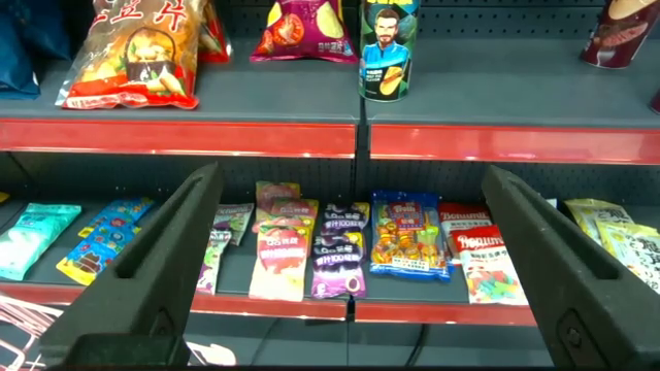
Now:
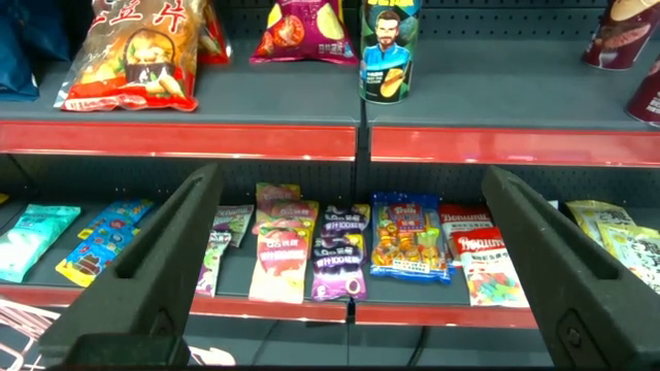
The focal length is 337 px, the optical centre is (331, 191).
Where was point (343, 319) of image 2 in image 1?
[343, 317]
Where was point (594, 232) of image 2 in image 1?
[592, 230]
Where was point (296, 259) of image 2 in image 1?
[296, 257]
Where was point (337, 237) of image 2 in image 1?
[337, 235]
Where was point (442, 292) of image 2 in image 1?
[442, 289]
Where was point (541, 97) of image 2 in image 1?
[540, 95]
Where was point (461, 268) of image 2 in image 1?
[460, 266]
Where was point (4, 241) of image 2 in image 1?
[5, 239]
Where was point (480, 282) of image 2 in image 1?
[479, 280]
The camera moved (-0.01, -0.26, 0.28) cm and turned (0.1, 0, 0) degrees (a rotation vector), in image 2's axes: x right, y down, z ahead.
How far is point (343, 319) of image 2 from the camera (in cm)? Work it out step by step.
Same point in image 1: (343, 317)
Lens distortion: small
Corrected for the turn = (343, 317) rotated by (-0.1, 0, 0) degrees = (343, 318)
Shift in y = 318 - 319 = -1 px, too small to triangulate
Depth ≈ 67.5 cm
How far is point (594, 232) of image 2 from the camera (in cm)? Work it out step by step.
Same point in image 1: (592, 230)
Lens distortion: small
Corrected for the turn = (592, 230) rotated by (-0.1, 0, 0) degrees = (592, 231)
Shift in x = 592 - 594 = -2 px, too small to triangulate
Depth ≈ 77.7 cm
